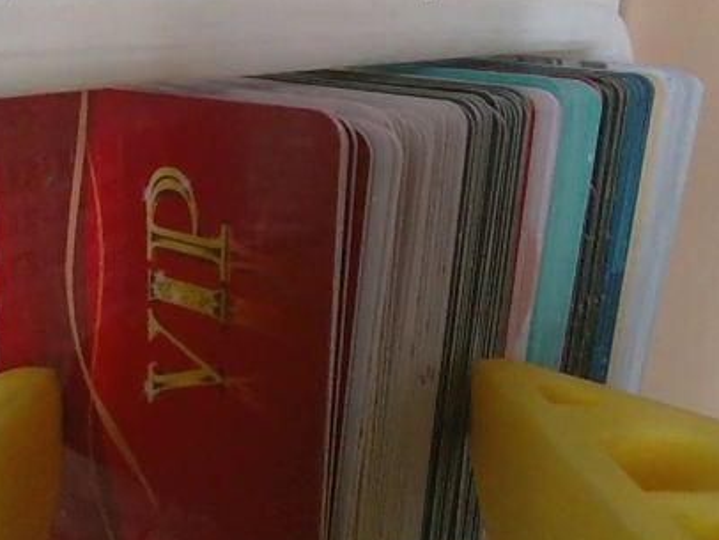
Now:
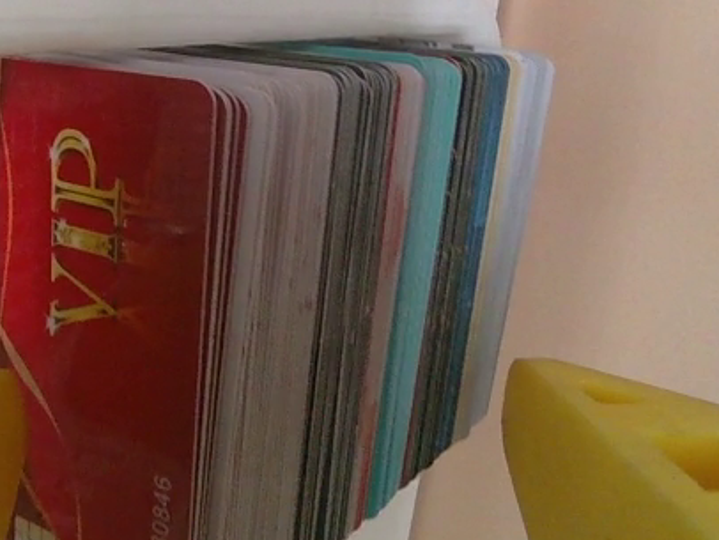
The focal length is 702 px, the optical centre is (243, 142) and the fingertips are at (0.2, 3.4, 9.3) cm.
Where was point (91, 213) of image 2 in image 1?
[193, 264]
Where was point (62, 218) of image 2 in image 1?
[160, 269]
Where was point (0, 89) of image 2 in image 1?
[88, 125]
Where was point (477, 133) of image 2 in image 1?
[617, 166]
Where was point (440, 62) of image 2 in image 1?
[577, 85]
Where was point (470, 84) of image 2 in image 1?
[611, 109]
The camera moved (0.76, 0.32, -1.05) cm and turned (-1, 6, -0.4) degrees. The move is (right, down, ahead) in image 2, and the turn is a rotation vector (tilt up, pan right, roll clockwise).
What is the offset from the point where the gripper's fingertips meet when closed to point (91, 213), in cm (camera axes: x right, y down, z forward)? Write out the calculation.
In image 1: (193, 264)
Lens distortion: small
With the camera's turn undone = (193, 264) rotated by (1, -6, 0.4) degrees = (118, 252)
Parallax in y = 252 − 213 = 39 px
Pixels from centre = 252 − 142 = 110 px
Depth = (focal length × move down − pixels from centre × move ahead) / parallax = (702 × 0.32 − 110 × (-1.05)) / 39 = (224.64 − (-115.5)) / 39 = 340.14 / 39 = 8.7 cm
Right of the camera = (x − centre x) × depth / focal length = (91 − 243) × 8.7 / 702 = -1.9 cm
Down from the camera = (y − centre y) × depth / focal length = (213 − 142) × 8.7 / 702 = 0.9 cm
Offset = (right, down, depth) − fingertips = (-1.9, 0.9, 8.7) − (0.2, 3.4, 9.3) = (-2.1, -2.5, -0.6) cm
Between the fingers? no
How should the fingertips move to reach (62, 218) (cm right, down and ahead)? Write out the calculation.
In image 1: (160, 269)
Lens distortion: small
With the camera's turn undone = (160, 269) rotated by (1, -6, 0.4) degrees = (84, 258)
Parallax in y = 258 − 218 = 40 px
Pixels from centre = 258 − 142 = 116 px
Depth = (focal length × move down − pixels from centre × move ahead) / parallax = (702 × 0.32 − 116 × (-1.05)) / 40 = (224.64 − (-121.8)) / 40 = 346.44 / 40 = 8.7 cm
Right of the camera = (x − centre x) × depth / focal length = (62 − 243) × 8.7 / 702 = -2.2 cm
Down from the camera = (y − centre y) × depth / focal length = (218 − 142) × 8.7 / 702 = 0.9 cm
Offset = (right, down, depth) − fingertips = (-2.2, 0.9, 8.7) − (0.2, 3.4, 9.3) = (-2.4, -2.5, -0.6) cm
Between the fingers? no
